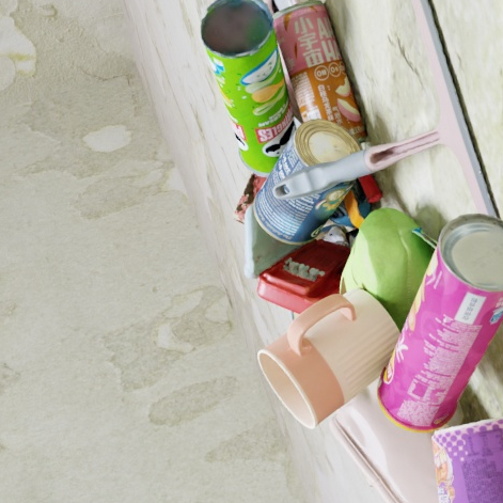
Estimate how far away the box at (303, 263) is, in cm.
109.1
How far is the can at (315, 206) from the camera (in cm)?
95.9
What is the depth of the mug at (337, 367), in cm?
85.6
